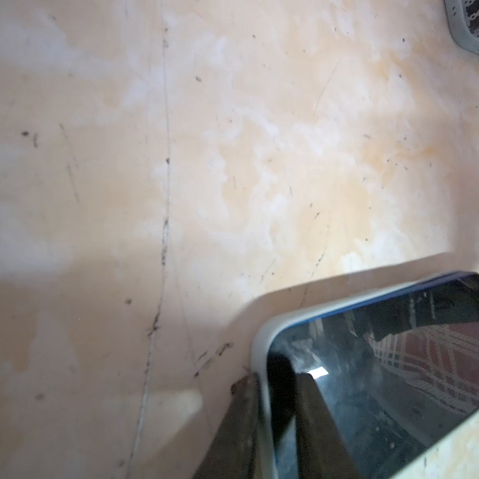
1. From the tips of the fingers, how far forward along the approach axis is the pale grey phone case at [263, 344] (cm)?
0.7 centimetres
